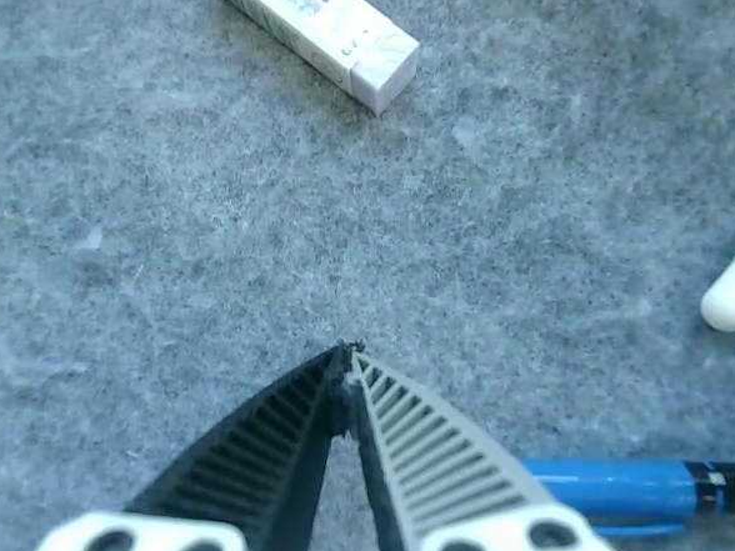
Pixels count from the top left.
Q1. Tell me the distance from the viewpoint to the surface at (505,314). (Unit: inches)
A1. 5.5 in.

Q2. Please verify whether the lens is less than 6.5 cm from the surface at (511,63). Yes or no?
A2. No.

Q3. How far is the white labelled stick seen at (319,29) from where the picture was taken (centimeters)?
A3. I'd estimate 14.2 cm.

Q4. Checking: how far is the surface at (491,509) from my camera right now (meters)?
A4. 0.083 m from the camera.

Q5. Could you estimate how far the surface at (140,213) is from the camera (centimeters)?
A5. Somewhere near 14.6 cm.

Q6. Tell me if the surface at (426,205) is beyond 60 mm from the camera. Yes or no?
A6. Yes.

